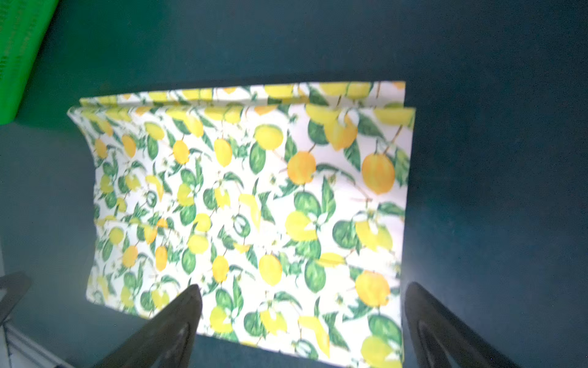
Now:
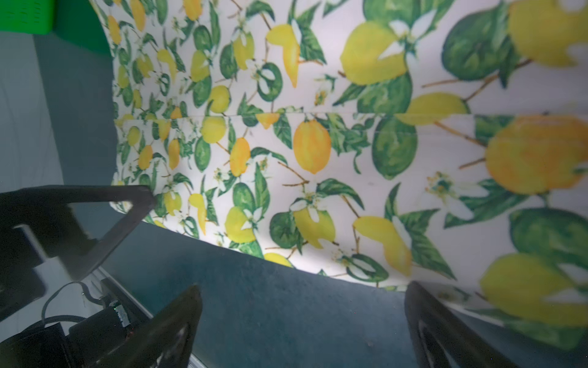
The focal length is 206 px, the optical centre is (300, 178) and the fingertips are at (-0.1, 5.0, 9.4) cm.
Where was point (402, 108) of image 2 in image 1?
[317, 256]
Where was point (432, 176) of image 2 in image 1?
[335, 294]
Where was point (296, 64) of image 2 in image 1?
[259, 220]
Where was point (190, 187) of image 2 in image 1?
[178, 287]
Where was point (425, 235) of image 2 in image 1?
[334, 326]
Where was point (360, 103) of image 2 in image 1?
[296, 249]
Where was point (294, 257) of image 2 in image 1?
[260, 343]
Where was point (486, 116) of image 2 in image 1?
[353, 267]
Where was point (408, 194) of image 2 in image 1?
[325, 303]
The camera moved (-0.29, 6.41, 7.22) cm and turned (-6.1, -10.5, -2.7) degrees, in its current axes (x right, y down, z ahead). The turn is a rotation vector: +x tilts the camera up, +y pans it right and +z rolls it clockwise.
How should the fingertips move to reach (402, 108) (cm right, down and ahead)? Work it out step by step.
Match in image 1: (317, 256)
Lens distortion: small, but non-square pixels can throw off triangulation
Depth ≈ 9.4 cm
Right of the camera ≈ 4.7 cm
Down from the camera ≈ -3.0 cm
From the fingertips = (right, down, depth) − fingertips = (4.7, -3.0, 9.4) − (-0.1, 5.0, 9.4) = (4.8, -8.0, 0.0) cm
Between the fingers? no
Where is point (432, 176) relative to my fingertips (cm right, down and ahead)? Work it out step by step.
Match in image 1: (335, 294)
Lens distortion: small, but non-square pixels can throw off triangulation
Depth ≈ 9.2 cm
Right of the camera = (x − centre x) × depth / focal length = (432 − 300) × 9.2 / 206 = 5.9 cm
Down from the camera = (y − centre y) × depth / focal length = (176 − 178) × 9.2 / 206 = -0.1 cm
From the fingertips = (right, down, depth) − fingertips = (5.9, -0.1, 9.2) − (-0.1, 5.0, 9.4) = (6.0, -5.1, -0.2) cm
Between the fingers? no
